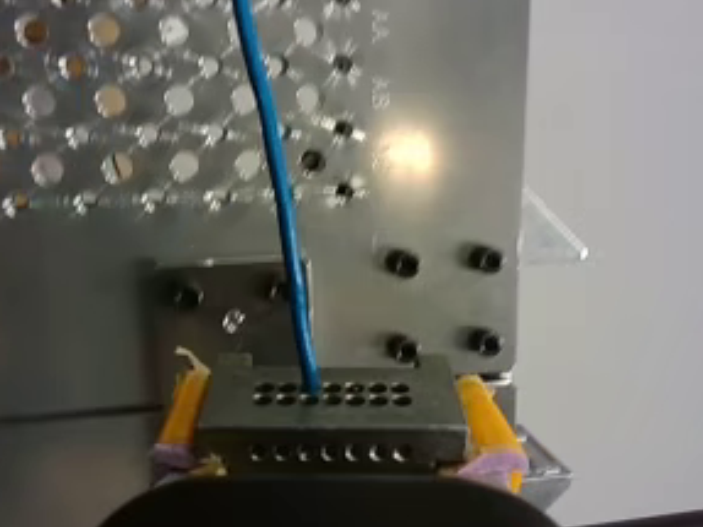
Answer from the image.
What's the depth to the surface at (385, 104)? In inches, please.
Approx. 9.3 in.
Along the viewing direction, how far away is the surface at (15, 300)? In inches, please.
Approx. 8.8 in.
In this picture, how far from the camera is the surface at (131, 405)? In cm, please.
Approx. 23.6 cm.
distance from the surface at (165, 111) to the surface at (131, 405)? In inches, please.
Approx. 3.7 in.
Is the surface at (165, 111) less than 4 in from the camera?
No.
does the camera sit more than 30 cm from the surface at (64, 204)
No.
